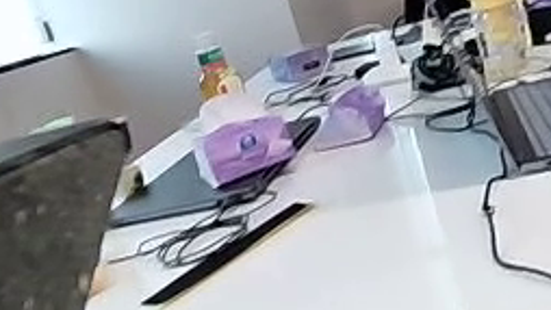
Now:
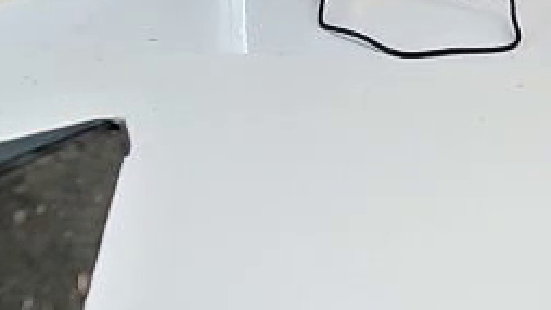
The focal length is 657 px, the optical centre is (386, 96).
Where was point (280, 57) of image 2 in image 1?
out of view
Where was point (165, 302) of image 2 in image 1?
out of view
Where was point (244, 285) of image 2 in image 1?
out of view
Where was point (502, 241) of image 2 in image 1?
out of view
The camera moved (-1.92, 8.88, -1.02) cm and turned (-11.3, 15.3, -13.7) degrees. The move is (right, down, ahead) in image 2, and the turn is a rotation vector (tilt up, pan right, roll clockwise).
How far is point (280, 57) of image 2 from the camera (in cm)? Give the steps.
Same point in image 1: out of view, so can't triangulate
Estimated depth ≈ 48.9 cm
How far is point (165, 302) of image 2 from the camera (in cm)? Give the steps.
Same point in image 1: out of view, so can't triangulate
Estimated depth ≈ 25.5 cm
